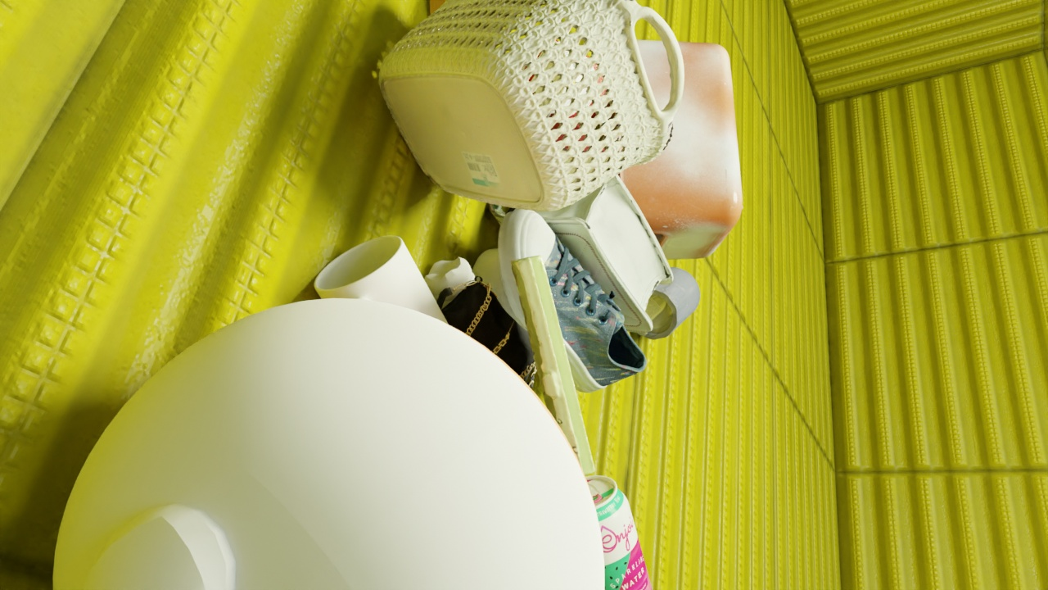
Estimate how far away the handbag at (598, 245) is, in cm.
83.0
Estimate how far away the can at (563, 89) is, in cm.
88.9
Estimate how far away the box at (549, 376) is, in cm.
60.0
